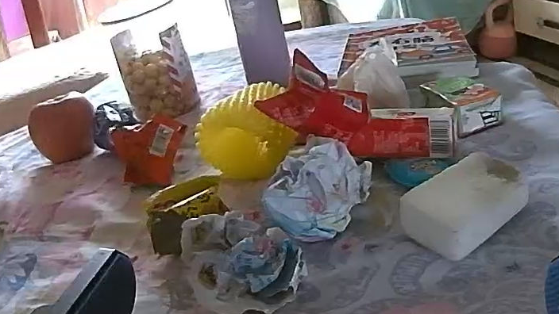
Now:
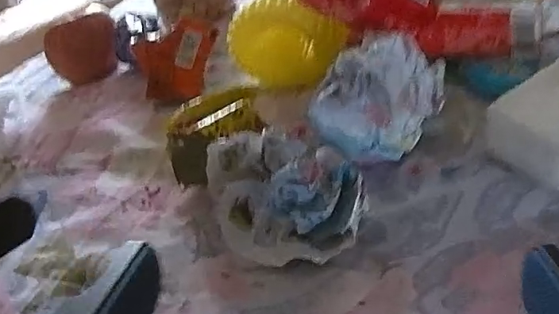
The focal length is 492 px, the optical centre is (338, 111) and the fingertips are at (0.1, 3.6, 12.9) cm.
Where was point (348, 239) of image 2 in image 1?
[290, 295]
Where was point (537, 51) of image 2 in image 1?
[451, 150]
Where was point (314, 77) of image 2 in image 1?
[266, 172]
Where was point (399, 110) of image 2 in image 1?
[332, 200]
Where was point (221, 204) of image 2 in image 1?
[192, 268]
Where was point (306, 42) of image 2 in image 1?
[260, 142]
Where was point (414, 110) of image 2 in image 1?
[345, 200]
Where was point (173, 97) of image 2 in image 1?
[147, 181]
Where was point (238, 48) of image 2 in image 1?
[204, 144]
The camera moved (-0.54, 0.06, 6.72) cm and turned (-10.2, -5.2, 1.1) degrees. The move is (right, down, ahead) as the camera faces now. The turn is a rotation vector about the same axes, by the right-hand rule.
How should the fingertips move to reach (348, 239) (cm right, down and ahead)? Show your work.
In image 1: (290, 295)
Lens distortion: too large to triangulate
Estimated depth ~ 20.3 cm
Right of the camera = (x - centre x) * depth / focal length = (348 - 338) * 20.3 / 492 = 0.4 cm
Down from the camera = (y - centre y) * depth / focal length = (239 - 111) * 20.3 / 492 = 5.3 cm
From the fingertips = (right, down, depth) - fingertips = (0.4, 5.3, 20.3) - (0.1, 3.6, 12.9) = (0.3, 1.7, 7.4) cm
If I closed now, would that point be between the fingertips? no
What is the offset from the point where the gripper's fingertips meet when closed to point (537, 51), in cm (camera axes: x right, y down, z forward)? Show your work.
In image 1: (451, 150)
Lens distortion: too large to triangulate
Estimated depth ~ 27.0 cm
Right of the camera ~ 11.6 cm
Down from the camera ~ -3.5 cm
From the fingertips = (right, down, depth) - fingertips = (11.6, -3.5, 27.0) - (0.1, 3.6, 12.9) = (11.5, -7.1, 14.1) cm
If I closed now, would that point be between the fingertips? no
